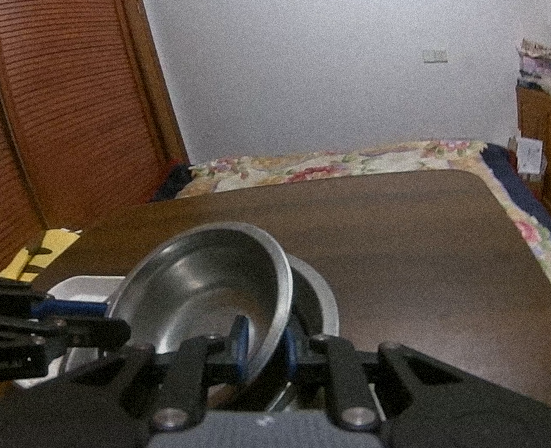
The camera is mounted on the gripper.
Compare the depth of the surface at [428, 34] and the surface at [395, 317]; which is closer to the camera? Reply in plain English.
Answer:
Between the surface at [428, 34] and the surface at [395, 317], the one that comes first in depth is the surface at [395, 317].
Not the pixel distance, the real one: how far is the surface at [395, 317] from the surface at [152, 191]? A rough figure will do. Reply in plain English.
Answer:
The Euclidean distance from the surface at [395, 317] to the surface at [152, 191] measures 1323 mm.
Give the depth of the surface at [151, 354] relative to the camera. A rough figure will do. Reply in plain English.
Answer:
The range from the camera to the surface at [151, 354] is 85 mm.
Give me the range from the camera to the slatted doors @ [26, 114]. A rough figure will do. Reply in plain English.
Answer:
The photo places the slatted doors @ [26, 114] at a depth of 749 mm.
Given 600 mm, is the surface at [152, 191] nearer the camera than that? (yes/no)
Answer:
no
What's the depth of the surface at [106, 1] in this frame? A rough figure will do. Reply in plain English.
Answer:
The scene depth at the surface at [106, 1] is 1020 mm.
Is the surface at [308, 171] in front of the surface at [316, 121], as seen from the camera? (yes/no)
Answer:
yes
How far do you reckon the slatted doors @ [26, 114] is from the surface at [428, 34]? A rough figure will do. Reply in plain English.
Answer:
Going straight from the slatted doors @ [26, 114] to the surface at [428, 34] covers 2072 mm.
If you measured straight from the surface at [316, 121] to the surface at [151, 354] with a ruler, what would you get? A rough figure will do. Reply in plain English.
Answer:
The distance of the surface at [316, 121] from the surface at [151, 354] is about 2120 mm.
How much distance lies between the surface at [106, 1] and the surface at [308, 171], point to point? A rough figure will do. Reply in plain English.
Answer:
In the real scene, the surface at [106, 1] and the surface at [308, 171] are separated by 1214 mm, point to point.
